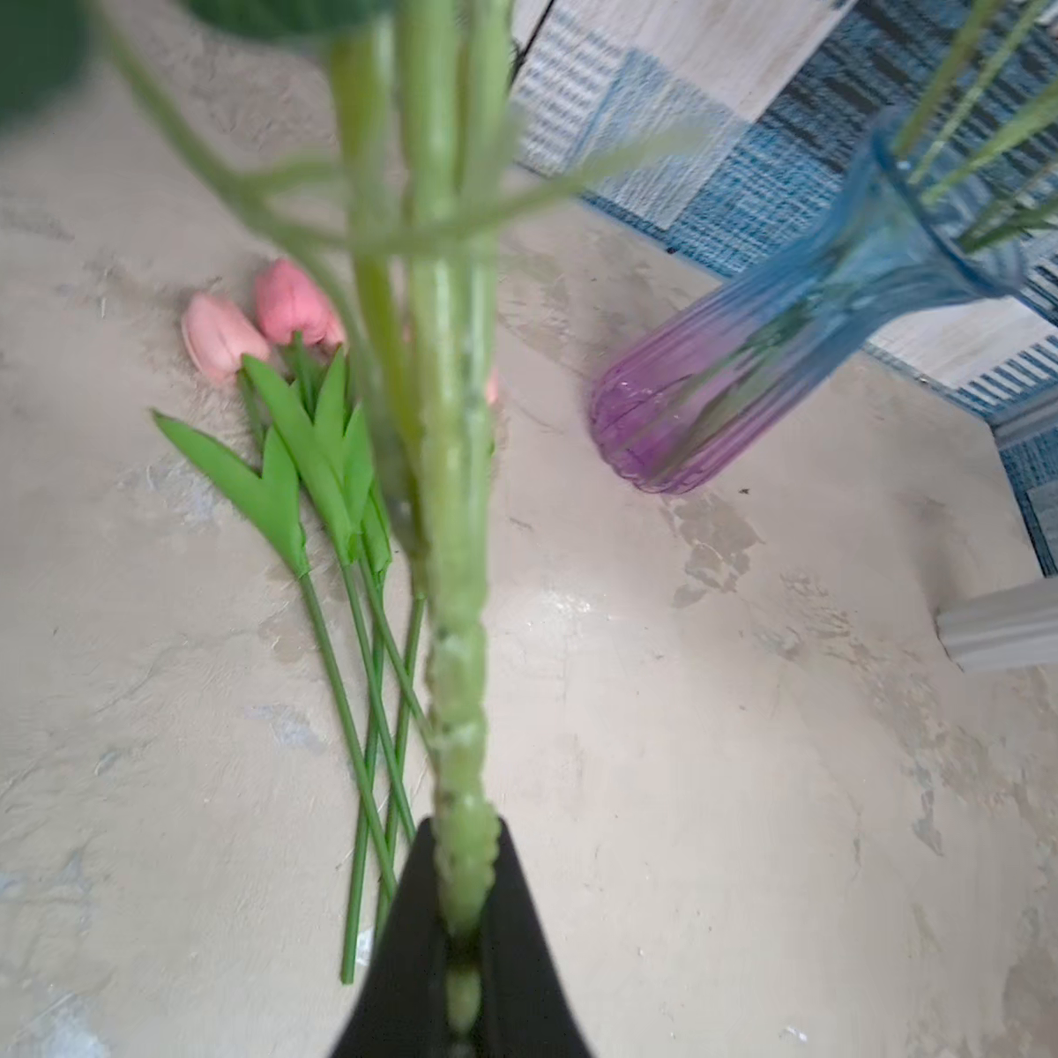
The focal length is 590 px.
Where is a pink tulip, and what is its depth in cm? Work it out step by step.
Pixel: (219, 336)
Edge pixels: (191, 358), (244, 314)
Size in pixels = sqrt((244 - 191)^2 + (358 - 314)^2) = 69 px
Actual size: about 3.4 cm
Depth = focal length * actual size / size in pixels = 590 * 3.4 / 69 = 29.1 cm
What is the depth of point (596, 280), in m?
0.503
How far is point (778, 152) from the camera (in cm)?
52.5
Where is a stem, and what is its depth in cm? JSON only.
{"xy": [307, 589], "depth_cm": 29.4}
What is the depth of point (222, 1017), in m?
0.227
